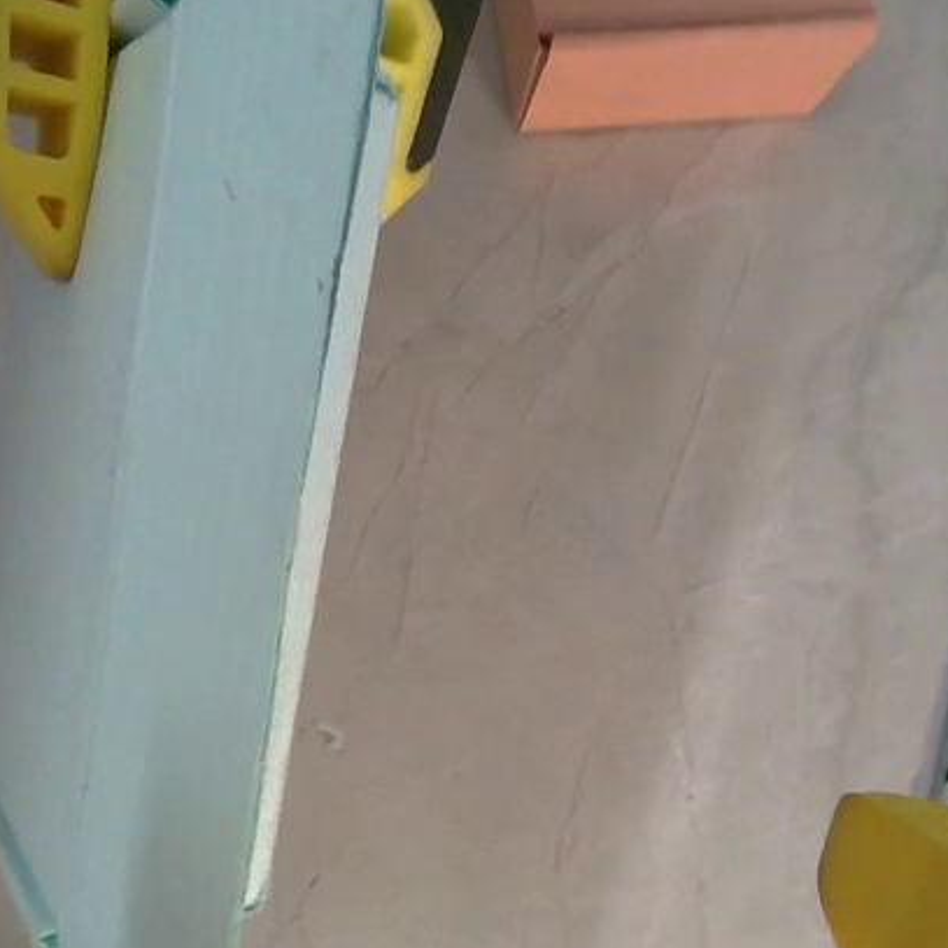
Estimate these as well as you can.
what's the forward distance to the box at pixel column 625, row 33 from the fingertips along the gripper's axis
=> 22.6 centimeters
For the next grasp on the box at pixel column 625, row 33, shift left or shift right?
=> right
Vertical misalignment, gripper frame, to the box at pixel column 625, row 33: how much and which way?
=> up 7.9 centimeters
